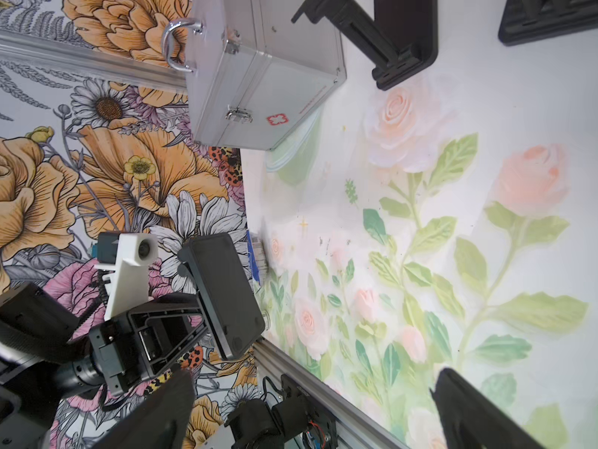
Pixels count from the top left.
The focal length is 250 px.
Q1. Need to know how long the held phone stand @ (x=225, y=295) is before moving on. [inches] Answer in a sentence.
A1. I'd put the held phone stand @ (x=225, y=295) at 4.3 in.

